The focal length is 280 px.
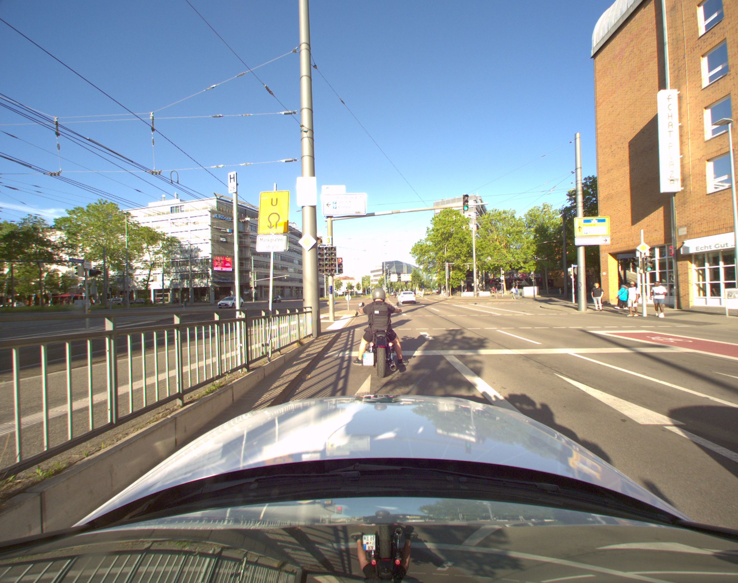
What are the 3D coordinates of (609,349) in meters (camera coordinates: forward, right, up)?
(6.94, 5.91, -1.47)

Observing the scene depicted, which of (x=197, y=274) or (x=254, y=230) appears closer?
(x=254, y=230)

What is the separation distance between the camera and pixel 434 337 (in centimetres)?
908

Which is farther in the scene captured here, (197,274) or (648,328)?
(197,274)

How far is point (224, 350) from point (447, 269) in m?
60.9

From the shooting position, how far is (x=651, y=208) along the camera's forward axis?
1750 cm

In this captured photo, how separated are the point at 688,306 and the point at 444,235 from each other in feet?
158

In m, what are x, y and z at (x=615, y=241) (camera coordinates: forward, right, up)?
(20.27, 17.69, 3.53)

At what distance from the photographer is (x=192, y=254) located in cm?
6591

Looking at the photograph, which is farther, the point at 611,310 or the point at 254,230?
the point at 611,310

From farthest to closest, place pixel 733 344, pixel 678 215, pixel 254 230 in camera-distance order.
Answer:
pixel 678 215
pixel 733 344
pixel 254 230

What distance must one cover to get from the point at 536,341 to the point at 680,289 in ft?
49.6

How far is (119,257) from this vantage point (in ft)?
159

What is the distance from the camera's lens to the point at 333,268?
45.7 feet

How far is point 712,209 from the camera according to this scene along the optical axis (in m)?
14.3

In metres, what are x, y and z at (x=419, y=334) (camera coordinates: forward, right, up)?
(9.71, 1.60, -1.53)

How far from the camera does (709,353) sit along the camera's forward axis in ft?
20.9

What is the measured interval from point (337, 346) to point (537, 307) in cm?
2124

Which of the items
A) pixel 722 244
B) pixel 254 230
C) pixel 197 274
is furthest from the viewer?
pixel 197 274

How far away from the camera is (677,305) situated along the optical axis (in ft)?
52.4

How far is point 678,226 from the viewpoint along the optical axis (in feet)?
52.2

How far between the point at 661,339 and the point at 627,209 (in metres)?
16.0

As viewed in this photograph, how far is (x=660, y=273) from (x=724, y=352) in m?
14.9
